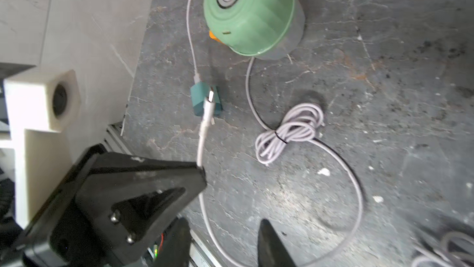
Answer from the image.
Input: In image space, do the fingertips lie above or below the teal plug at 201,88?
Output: Below
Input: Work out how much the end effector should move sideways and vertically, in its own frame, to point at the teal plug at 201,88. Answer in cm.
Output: Left: 4.0 cm, down: 4.3 cm
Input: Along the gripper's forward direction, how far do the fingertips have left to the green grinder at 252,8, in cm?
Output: About 14.3 cm
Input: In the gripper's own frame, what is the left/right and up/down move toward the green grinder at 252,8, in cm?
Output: Right: 2.2 cm, up: 7.2 cm
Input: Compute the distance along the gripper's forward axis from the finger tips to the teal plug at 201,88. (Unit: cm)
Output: About 24.6 cm
